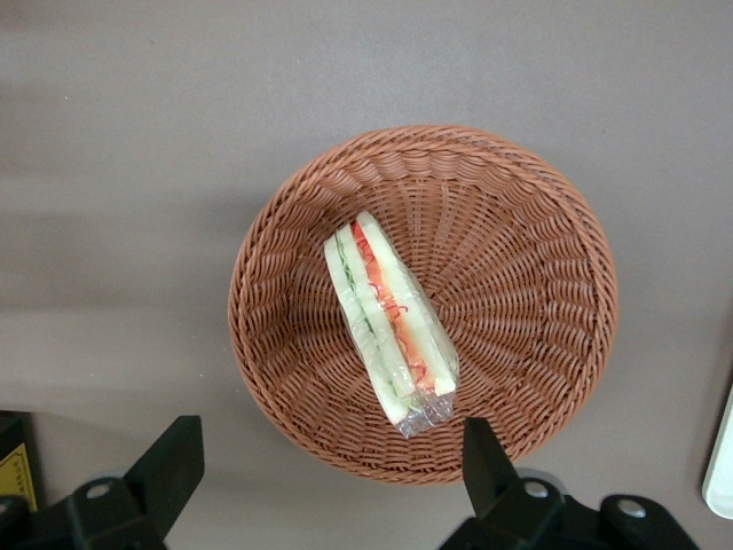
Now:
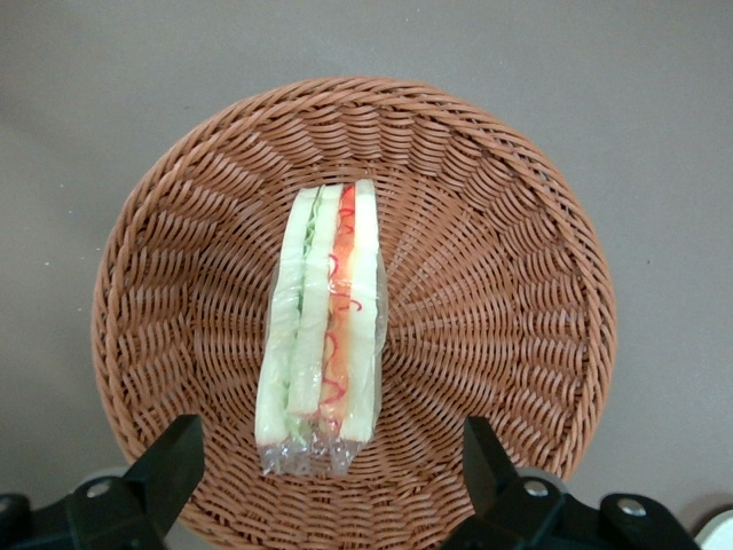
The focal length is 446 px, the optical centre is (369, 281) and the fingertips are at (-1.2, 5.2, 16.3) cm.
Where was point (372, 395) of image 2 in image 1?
[443, 361]
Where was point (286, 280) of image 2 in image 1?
[352, 316]
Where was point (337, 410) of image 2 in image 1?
[427, 382]
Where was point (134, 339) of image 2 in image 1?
[283, 393]
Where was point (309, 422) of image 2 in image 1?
[415, 397]
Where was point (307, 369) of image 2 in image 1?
[396, 369]
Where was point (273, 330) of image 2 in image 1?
[363, 353]
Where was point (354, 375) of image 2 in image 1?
[426, 355]
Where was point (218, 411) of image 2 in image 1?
[359, 405]
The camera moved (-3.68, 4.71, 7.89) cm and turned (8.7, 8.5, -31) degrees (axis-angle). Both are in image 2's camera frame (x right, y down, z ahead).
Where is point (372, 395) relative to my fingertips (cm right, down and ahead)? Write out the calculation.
Same point in image 1: (443, 361)
Lens distortion: small
Without the rotation = (443, 361) rotated by (-8.7, -8.5, 31) degrees = (309, 440)
Disparity in x = 309 - 372 = -63 px
Pixels from centre = 309 - 369 = -60 px
Depth = (focal length * move right - pixels from centre * move ahead) / disparity = (446 * (-3.68) - (-60) * 7.89) / (-63) = (-1641.28 - (-473.4)) / (-63) = -1167.88 / (-63) = 18.5 cm
Right of the camera = (x - centre x) * depth / focal length = (372 - 369) * 18.5 / 446 = 0.1 cm
Down from the camera = (y - centre y) * depth / focal length = (395 - 281) * 18.5 / 446 = 4.7 cm
Offset = (right, down, depth) - fingertips = (0.1, 4.7, 18.5) - (-1.2, 5.2, 16.3) = (1.3, -0.5, 2.2) cm
Is that point where the fingertips would close? no
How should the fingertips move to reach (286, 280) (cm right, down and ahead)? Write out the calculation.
Same point in image 1: (352, 316)
Lens distortion: small
Without the rotation = (352, 316) rotated by (-8.7, -8.5, 31) degrees = (252, 351)
Disparity in y = 351 - 280 = 71 px
Pixels from centre = 351 - 281 = 70 px
Depth = (focal length * move down - pixels from centre * move ahead) / disparity = (446 * 4.71 - 70 * 7.89) / 71 = (2100.66 - 552.3) / 71 = 1548.36 / 71 = 21.8 cm
Right of the camera = (x - centre x) * depth / focal length = (286 - 369) * 21.8 / 446 = -4.1 cm
Down from the camera = (y - centre y) * depth / focal length = (280 - 281) * 21.8 / 446 = 0.0 cm
Offset = (right, down, depth) - fingertips = (-4.1, 0.0, 21.8) - (-1.2, 5.2, 16.3) = (-2.9, -5.2, 5.5) cm
Is that point where the fingertips would close? no
